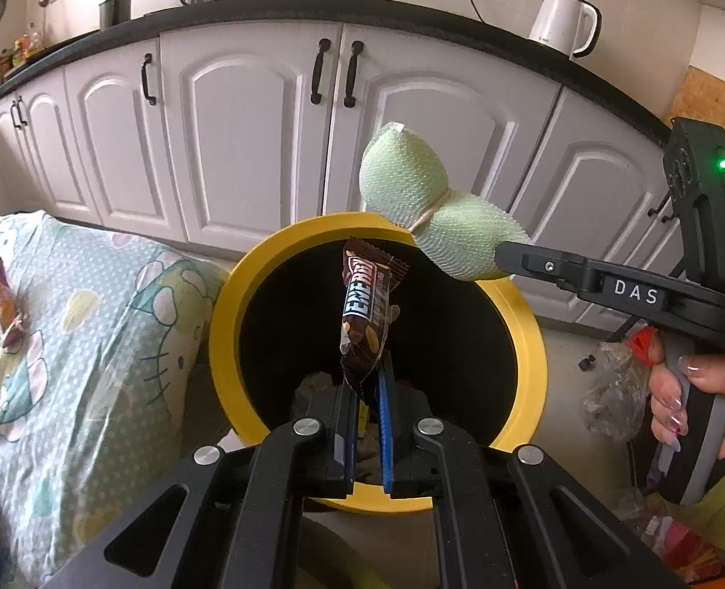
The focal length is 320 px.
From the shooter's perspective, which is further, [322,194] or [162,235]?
[162,235]

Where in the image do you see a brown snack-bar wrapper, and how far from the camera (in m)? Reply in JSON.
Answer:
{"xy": [367, 313], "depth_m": 0.115}

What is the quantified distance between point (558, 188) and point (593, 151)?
0.388ft

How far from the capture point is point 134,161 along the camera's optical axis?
634mm

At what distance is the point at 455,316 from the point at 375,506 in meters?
0.235

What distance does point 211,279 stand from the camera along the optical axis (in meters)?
0.221

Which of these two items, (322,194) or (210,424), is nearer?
(210,424)

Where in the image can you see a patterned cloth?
[80, 323]

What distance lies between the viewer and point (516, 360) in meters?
0.257

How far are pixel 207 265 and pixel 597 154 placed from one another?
2.267ft

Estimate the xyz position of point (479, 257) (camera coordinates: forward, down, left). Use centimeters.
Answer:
(19.4, -2.4, -7.5)

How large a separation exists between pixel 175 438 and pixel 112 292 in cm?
10.1

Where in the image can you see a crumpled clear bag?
(614,391)

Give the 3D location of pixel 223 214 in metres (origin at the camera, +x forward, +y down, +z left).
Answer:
(0.746, -0.203, 0.356)

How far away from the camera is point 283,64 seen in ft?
1.497

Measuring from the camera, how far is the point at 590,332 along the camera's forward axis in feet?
2.909

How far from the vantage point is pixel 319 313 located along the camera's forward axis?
1.216 feet

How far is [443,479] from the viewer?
0.201 feet

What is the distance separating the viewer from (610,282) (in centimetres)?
10.6

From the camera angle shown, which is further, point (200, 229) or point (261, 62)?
point (200, 229)

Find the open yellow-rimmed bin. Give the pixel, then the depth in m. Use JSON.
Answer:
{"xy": [220, 323], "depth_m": 0.216}
